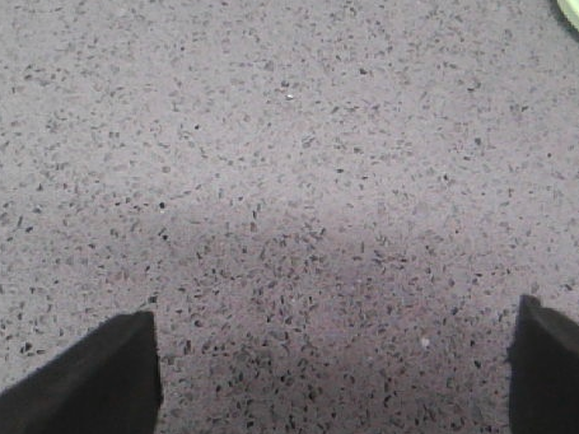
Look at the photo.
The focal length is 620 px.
Q1. How far back from the lens is the spot at (x=426, y=127)? Measure in m. Roughly is fine. Number only.
A1. 0.24

Q2. Is the spot at (x=127, y=387) located more distant from the camera compared to the spot at (x=465, y=337)? Return a boolean.
A2. false

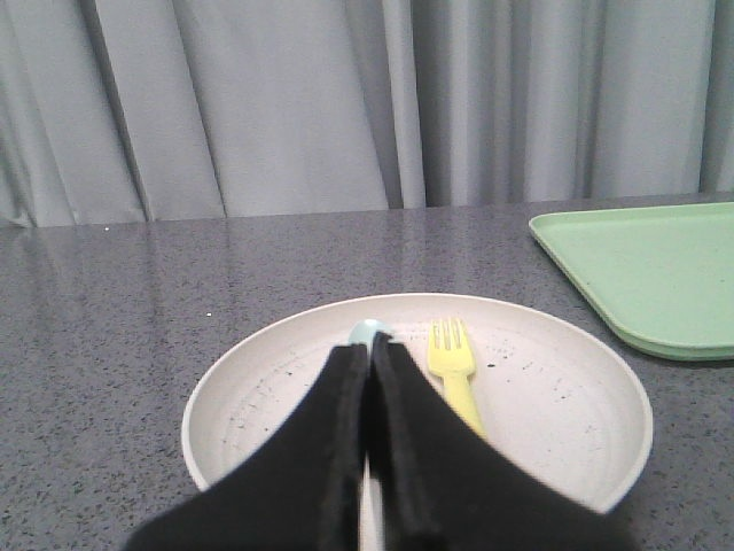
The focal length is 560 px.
Q3. How far back from the lens is the spot at (x=39, y=364)? Measure in m. Roughly is fine. Number only.
A3. 0.36

Q4. Is the spot at (x=438, y=364) located more distant from the camera compared to the spot at (x=65, y=113)? Return a boolean.
A4. false

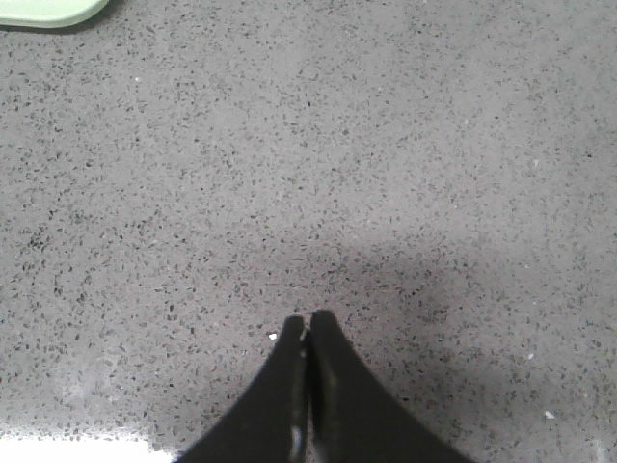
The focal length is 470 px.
Q5. How far back from the lens is the spot at (x=556, y=149)? Measure in m. Roughly is fine. Number only.
A5. 0.28

Q6. Is the spot at (x=326, y=400) located more distant from the camera compared to the spot at (x=156, y=176)? Return a boolean.
A6. false

